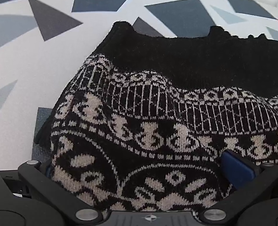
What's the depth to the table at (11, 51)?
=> About 8.2 in
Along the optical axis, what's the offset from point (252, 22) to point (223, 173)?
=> About -7.0 in
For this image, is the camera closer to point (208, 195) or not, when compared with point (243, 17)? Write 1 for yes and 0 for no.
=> 1
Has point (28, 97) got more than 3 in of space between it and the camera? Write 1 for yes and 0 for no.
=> 1
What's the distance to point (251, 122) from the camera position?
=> About 5.9 in
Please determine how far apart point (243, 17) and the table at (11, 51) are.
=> About 13.6 in
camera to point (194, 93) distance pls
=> About 6.8 in
